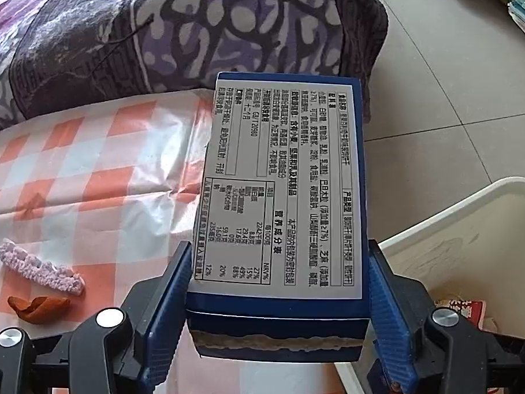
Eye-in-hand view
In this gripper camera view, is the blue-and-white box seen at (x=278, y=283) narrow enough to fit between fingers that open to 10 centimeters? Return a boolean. true
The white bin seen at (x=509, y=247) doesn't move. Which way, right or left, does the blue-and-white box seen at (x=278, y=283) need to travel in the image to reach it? right
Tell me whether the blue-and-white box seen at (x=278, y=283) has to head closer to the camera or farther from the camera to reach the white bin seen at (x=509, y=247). farther
